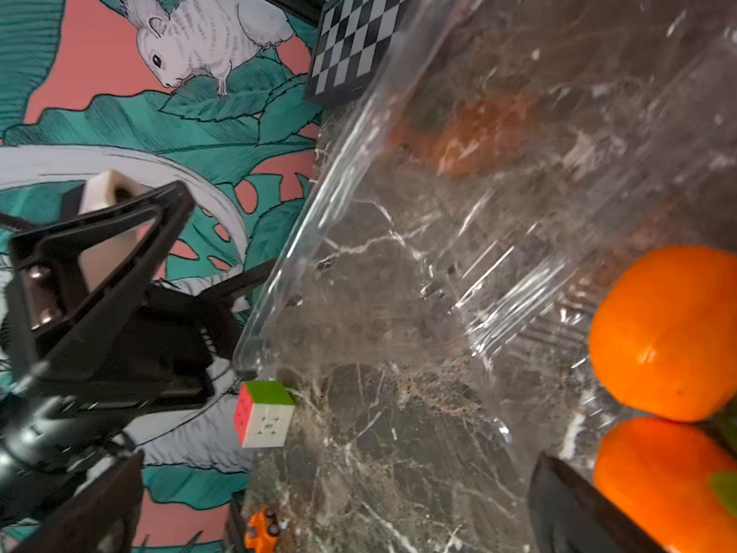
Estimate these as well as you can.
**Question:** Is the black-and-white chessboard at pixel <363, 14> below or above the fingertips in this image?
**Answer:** Above

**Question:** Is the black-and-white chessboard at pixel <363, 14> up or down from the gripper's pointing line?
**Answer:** Up

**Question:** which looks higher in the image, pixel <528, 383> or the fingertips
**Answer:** Pixel <528, 383>

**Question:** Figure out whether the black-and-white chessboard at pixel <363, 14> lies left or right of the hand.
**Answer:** Right

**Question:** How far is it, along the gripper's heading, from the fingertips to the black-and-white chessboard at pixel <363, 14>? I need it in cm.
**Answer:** 43.1 cm

